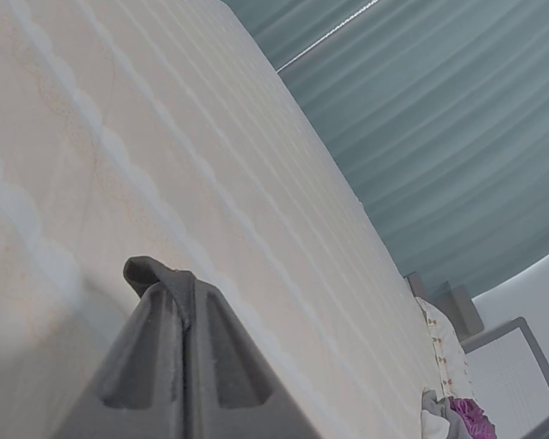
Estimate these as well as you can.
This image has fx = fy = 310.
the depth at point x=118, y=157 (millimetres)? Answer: Roughly 161 millimetres.
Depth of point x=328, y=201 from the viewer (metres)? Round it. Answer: Roughly 0.68 metres.
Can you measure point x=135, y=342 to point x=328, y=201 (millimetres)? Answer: Roughly 629 millimetres.
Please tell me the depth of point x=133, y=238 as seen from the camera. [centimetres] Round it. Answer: Roughly 15 centimetres.
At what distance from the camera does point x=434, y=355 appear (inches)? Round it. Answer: Roughly 48 inches.
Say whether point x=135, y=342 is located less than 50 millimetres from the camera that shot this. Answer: No.
